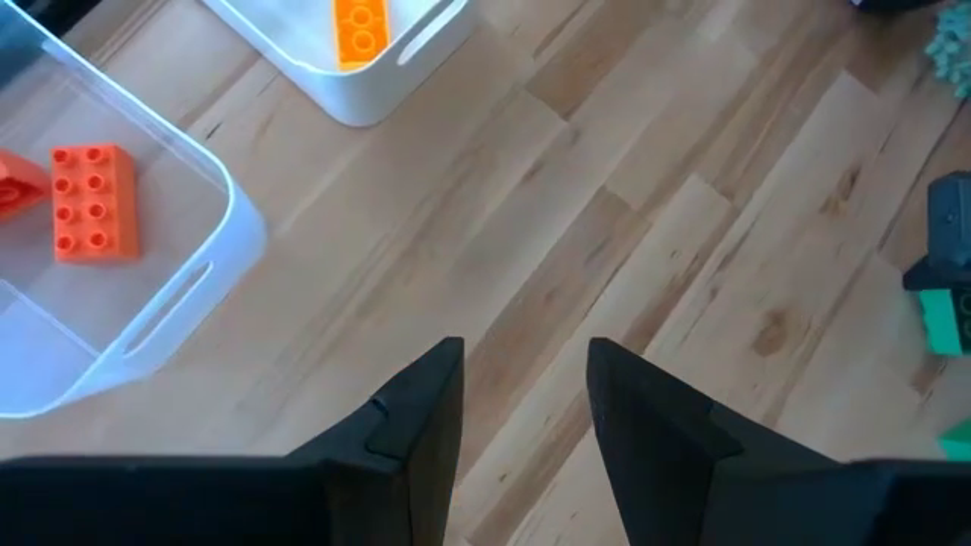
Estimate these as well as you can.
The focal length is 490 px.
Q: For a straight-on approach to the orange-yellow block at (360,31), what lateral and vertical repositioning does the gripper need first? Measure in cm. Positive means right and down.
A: (-8.8, -9.5)
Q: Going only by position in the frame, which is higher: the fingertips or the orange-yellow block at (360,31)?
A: the orange-yellow block at (360,31)
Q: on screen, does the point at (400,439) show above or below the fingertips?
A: below
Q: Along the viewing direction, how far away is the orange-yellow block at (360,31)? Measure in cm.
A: 29.2
